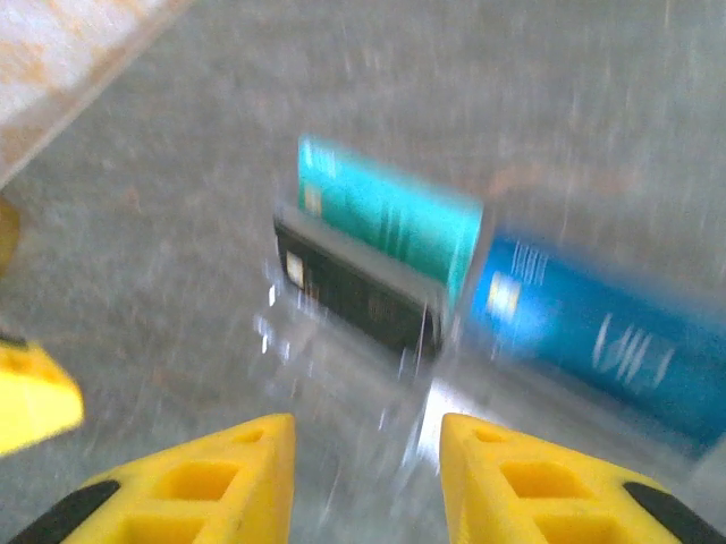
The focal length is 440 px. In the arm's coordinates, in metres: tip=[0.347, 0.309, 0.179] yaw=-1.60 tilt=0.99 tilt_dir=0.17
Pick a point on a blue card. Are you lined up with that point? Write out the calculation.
Blue card: at (601, 323)
Going straight down, the gripper lands at: (457, 480)
Gap right in the picture ~ 0.060 m
Gap up in the picture ~ 0.037 m
Picture right, in the arm's axes = (cos(yaw), sin(yaw)) = (cos(-1.60), sin(-1.60)) = (-0.029, -1.000)
Picture up, in the arm's axes = (-sin(yaw), cos(yaw)) = (1.000, -0.029)
Move = gap right * picture right + gap up * picture up = 0.060 * (-0.029, -1.000) + 0.037 * (1.000, -0.029) = (0.035, -0.061) m
Target = tip + move = (0.347, 0.309) + (0.035, -0.061) = (0.382, 0.248) m
Length of the move = sqrt(0.035**2 + (-0.061)**2) = 0.070 m
Lined up (within 0.02 m)? 0.070 >= 0.02, so no
